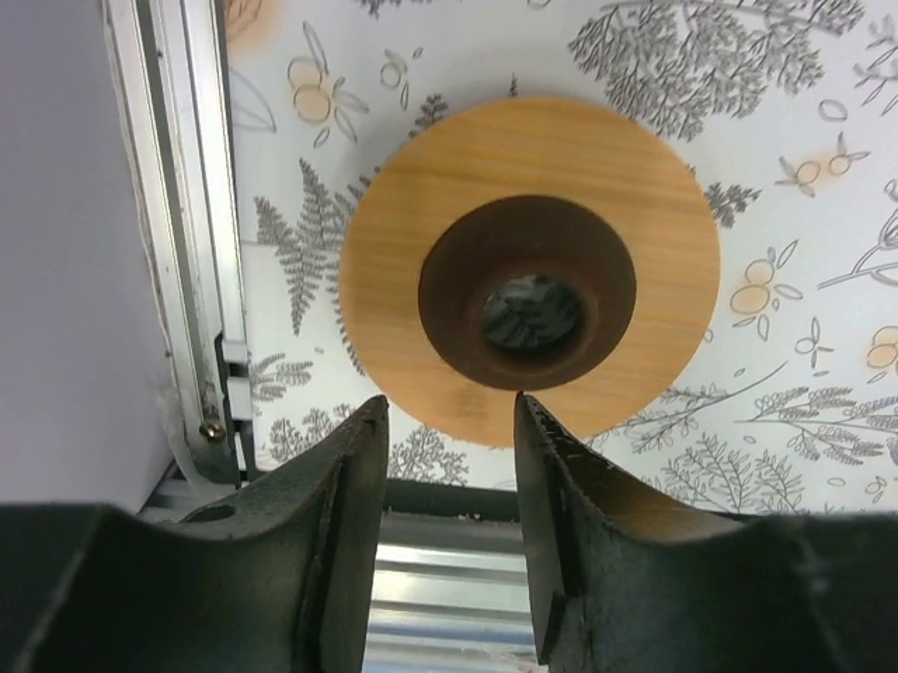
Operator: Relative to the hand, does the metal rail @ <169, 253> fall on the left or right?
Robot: Left
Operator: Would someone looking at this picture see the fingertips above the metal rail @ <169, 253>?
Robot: No
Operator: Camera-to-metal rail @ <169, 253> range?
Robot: 235 millimetres
